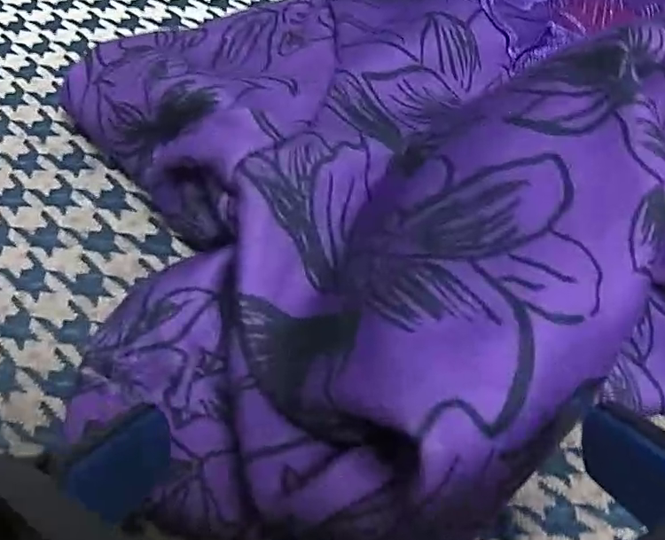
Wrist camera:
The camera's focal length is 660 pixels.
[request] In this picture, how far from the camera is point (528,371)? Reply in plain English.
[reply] That's 154 millimetres.
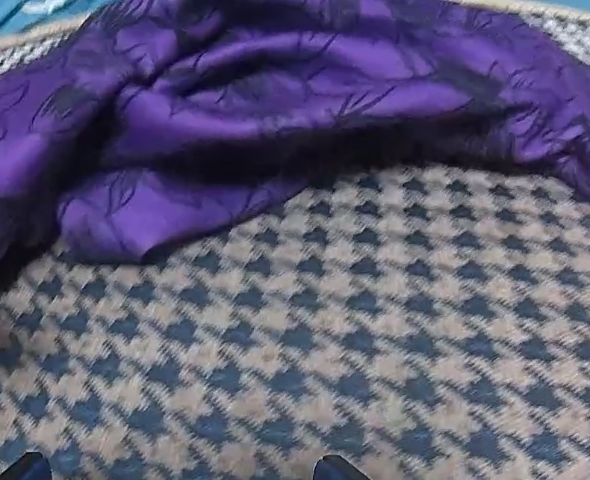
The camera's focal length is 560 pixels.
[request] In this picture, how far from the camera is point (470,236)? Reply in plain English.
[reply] That's 267 millimetres.
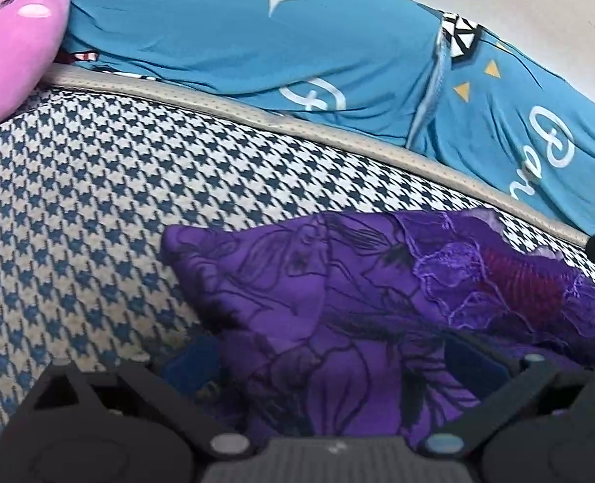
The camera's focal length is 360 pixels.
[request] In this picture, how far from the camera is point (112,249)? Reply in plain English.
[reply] That's 256 millimetres.
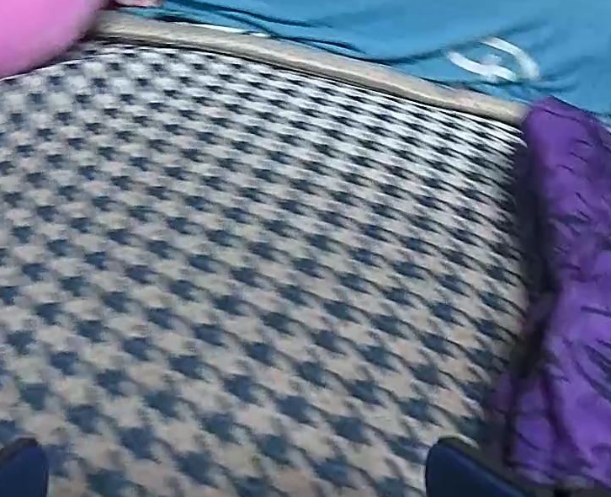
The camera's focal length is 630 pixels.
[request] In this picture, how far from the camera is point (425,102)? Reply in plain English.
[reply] That's 507 millimetres.
